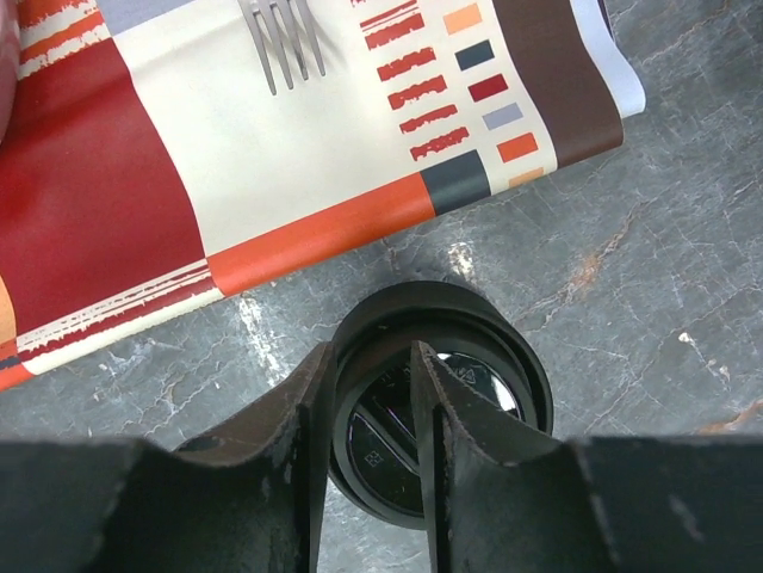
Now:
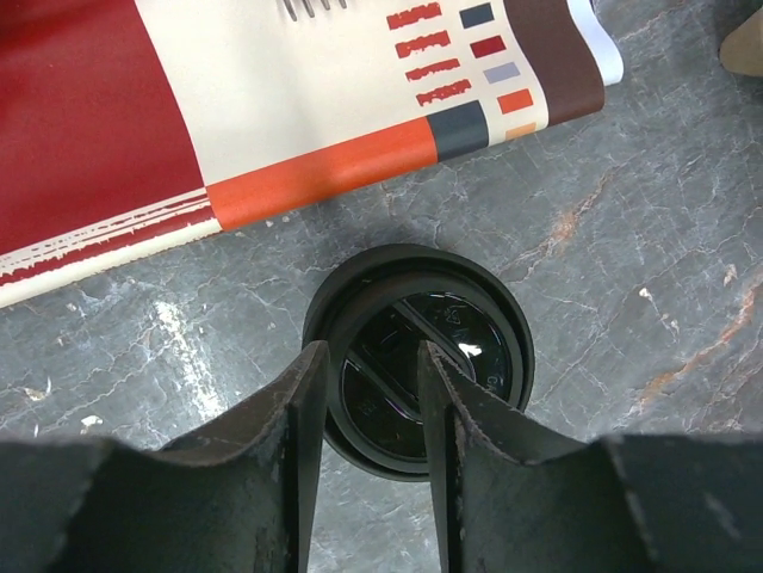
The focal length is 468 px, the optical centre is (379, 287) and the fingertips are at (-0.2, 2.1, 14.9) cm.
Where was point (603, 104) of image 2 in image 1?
[623, 138]
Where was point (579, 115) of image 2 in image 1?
[594, 153]
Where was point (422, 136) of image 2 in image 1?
[417, 193]
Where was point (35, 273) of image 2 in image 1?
[64, 344]
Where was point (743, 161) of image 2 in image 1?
out of view
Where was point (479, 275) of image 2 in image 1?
[489, 322]
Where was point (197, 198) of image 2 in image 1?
[199, 269]
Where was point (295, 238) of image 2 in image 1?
[299, 296]
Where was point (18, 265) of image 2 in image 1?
[51, 337]
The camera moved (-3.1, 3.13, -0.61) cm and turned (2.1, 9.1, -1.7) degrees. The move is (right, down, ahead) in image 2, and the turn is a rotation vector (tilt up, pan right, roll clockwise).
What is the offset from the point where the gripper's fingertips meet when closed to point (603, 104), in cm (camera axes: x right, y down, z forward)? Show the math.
Match in image 1: (623, 138)
Lens distortion: small
With the camera's turn undone = (623, 138) rotated by (-2.1, -9.1, 1.7) degrees = (537, 171)
Disparity in y = 171 - 104 = 67 px
Pixels from centre = 171 - 287 = -116 px
Depth = (focal length · move down - pixels from centre · move ahead) / disparity = (468 · 3.13 - (-116) · (-0.61)) / 67 = (1464.84 - 70.76) / 67 = 1394.08 / 67 = 20.8 cm
Right of the camera ≈ 10.1 cm
Down from the camera ≈ -8.2 cm
From the fingertips = (right, down, depth) - fingertips = (10.1, -8.2, 20.8) - (-0.2, 2.1, 14.9) = (10.3, -10.3, 5.9) cm
Is that point where the fingertips would close? no
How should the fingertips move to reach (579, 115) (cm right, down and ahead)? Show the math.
Match in image 1: (594, 153)
Lens distortion: small
With the camera's turn undone = (594, 153) rotated by (-2.1, -9.1, 1.7) degrees = (511, 183)
Disparity in x = 511 - 579 = -68 px
Pixels from centre = 511 - 379 = 132 px
Depth = (focal length · move right - pixels from centre · move ahead) / disparity = (468 · (-3.1) - 132 · (-0.61)) / (-68) = (-1450.8 - (-80.52)) / (-68) = -1370.28 / (-68) = 20.2 cm
Right of the camera ≈ 8.7 cm
Down from the camera ≈ -7.5 cm
From the fingertips = (right, down, depth) - fingertips = (8.7, -7.5, 20.2) - (-0.2, 2.1, 14.9) = (8.9, -9.6, 5.3) cm
Is that point where the fingertips would close? no
